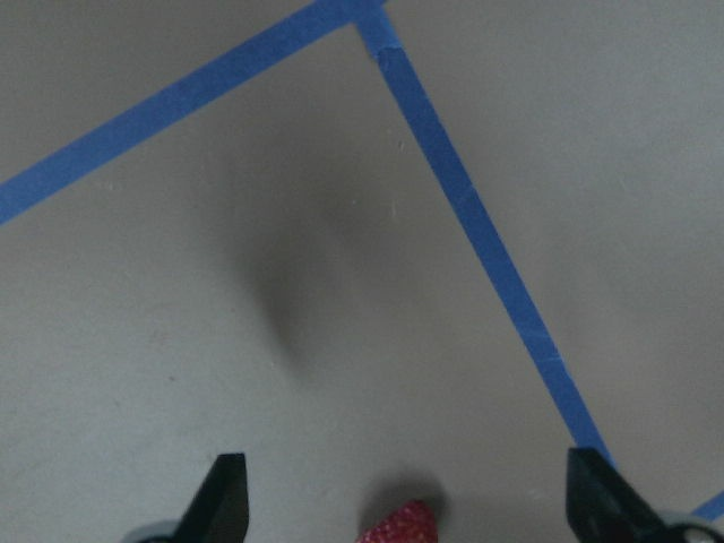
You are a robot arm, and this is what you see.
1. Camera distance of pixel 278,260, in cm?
17.4 cm.
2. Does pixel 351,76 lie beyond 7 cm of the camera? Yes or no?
Yes.
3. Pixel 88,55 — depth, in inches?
6.1 in.
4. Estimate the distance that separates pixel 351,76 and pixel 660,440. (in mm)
181 mm.
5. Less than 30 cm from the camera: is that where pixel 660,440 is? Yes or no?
Yes.
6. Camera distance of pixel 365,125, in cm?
17.0 cm.
